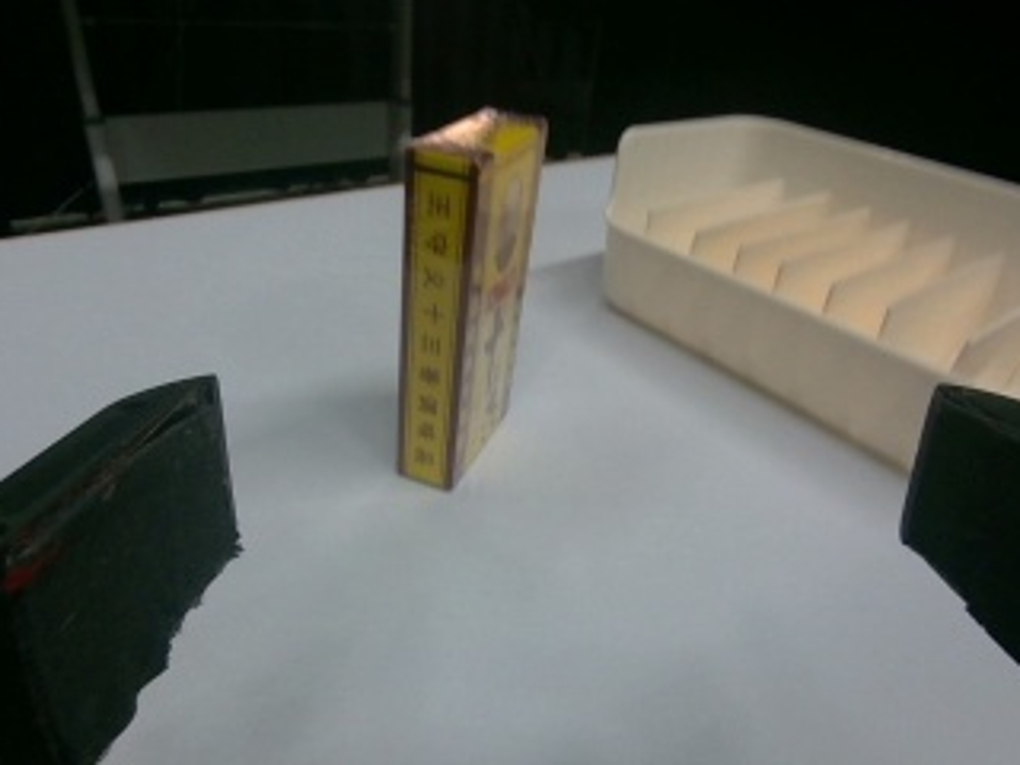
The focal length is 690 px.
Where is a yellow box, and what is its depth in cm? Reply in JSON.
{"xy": [470, 294], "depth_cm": 21.2}
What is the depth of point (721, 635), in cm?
21.1
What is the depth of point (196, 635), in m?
0.19
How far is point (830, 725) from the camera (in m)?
0.19
